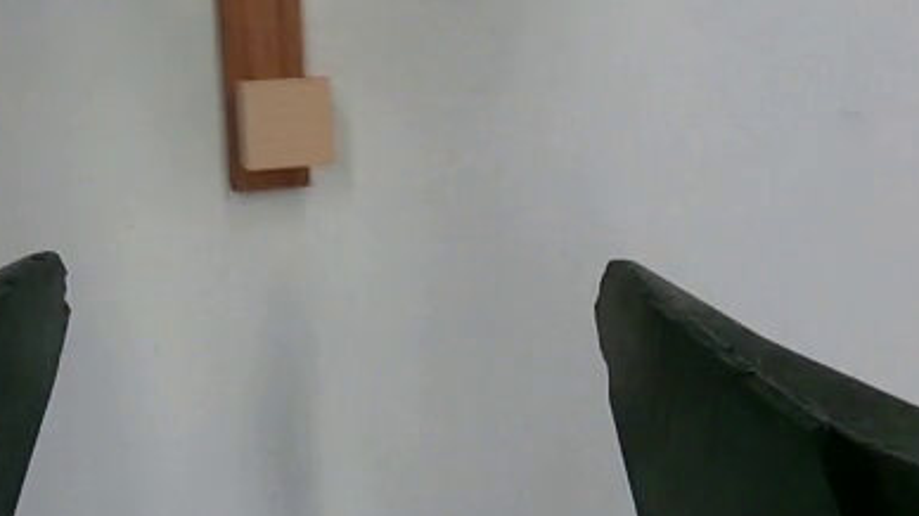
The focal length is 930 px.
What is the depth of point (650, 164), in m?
0.39
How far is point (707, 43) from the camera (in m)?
0.39
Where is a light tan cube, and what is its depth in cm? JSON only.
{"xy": [283, 110], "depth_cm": 30.9}
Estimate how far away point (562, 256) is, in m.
0.38
